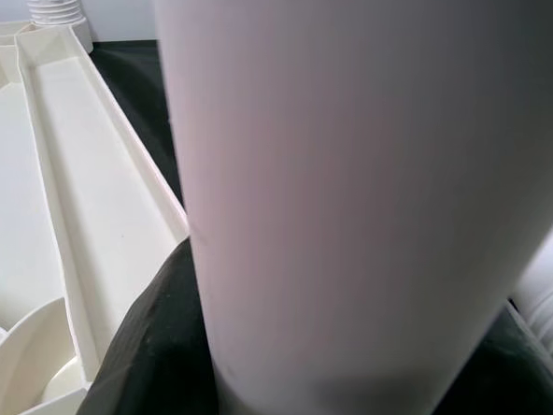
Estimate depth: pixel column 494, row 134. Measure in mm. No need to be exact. 43
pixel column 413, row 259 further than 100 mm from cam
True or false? False.
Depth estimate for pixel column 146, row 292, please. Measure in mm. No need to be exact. 66
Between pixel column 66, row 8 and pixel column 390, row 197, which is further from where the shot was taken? pixel column 66, row 8
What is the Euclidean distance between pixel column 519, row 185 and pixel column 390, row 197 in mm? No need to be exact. 16
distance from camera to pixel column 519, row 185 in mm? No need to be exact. 47
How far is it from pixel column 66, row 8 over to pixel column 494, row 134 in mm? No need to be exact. 463
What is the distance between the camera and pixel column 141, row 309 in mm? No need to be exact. 61
